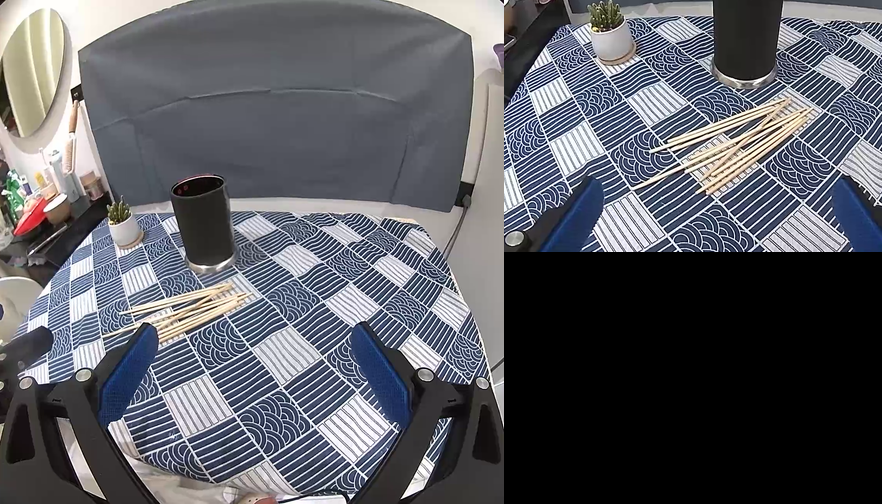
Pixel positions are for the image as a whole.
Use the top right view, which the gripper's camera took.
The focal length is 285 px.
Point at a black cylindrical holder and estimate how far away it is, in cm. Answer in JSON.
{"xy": [746, 32], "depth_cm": 39.6}
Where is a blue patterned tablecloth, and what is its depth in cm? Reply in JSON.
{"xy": [671, 237], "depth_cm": 29.4}
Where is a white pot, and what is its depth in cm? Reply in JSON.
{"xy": [609, 34], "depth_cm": 46.6}
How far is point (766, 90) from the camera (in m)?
0.459
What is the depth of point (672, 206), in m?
0.322
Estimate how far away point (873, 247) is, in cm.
7.2
